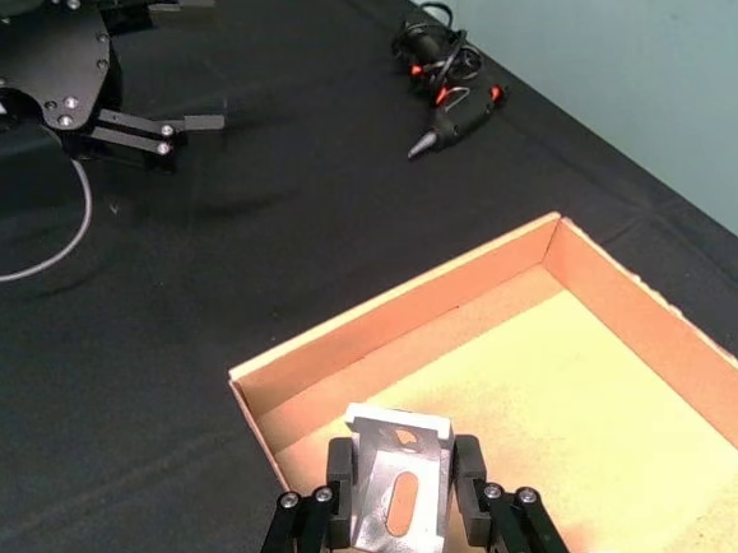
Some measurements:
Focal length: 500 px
- What margin of depth does point x=163, y=199 have over point x=505, y=535?
a: 0.678 metres
b: 1.203 metres
c: 0.382 metres
d: 0.215 metres
- d: 0.215 metres
- What margin of depth does point x=643, y=46 have over point x=334, y=348?
a: 0.247 metres
b: 0.382 metres
- b: 0.382 metres
- What is the depth value of point x=408, y=314?
a: 0.066 metres
b: 0.264 metres
c: 0.033 metres
d: 0.132 metres
- b: 0.264 metres
- Please estimate how far point x=163, y=199 lies from point x=408, y=314.
a: 0.191 metres
b: 0.108 metres
- a: 0.191 metres
- I'd like to know the distance between point x=643, y=46 and point x=640, y=375.
a: 1.022 metres
b: 1.958 metres
c: 0.534 metres
- c: 0.534 metres
- Find the distance between point x=212, y=347 and the camera.
a: 0.585 metres
b: 0.269 metres
- b: 0.269 metres
- Let me know the depth of point x=640, y=375.
a: 0.514 metres
b: 0.267 metres
- b: 0.267 metres
